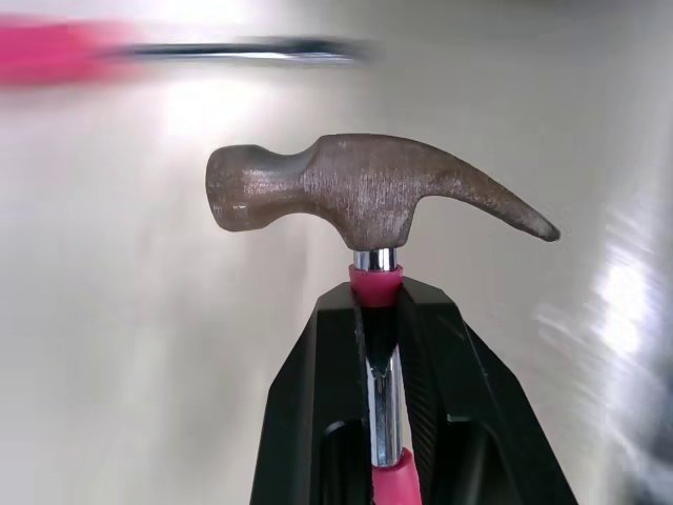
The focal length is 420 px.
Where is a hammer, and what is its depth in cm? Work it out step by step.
Pixel: (364, 200)
Edge pixels: (206, 192), (511, 192)
Size in the image = 511 - 206 = 305 px
Actual size: about 6.7 cm
Depth = focal length * actual size / size in the image = 420 * 6.7 / 305 = 9.2 cm
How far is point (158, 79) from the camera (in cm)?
14.5
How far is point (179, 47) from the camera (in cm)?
14.4
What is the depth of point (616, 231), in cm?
15.1
